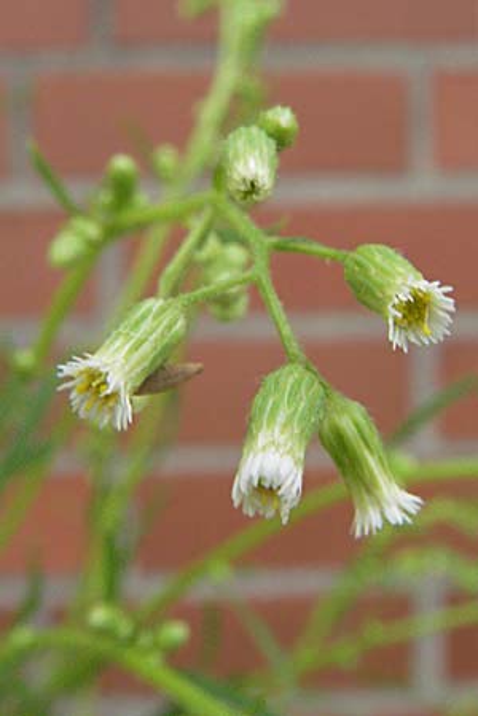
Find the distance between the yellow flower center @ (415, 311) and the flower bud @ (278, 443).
0.5 inches
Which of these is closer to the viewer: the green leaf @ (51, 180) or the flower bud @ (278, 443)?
The flower bud
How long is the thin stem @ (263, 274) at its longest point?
0.5 inches
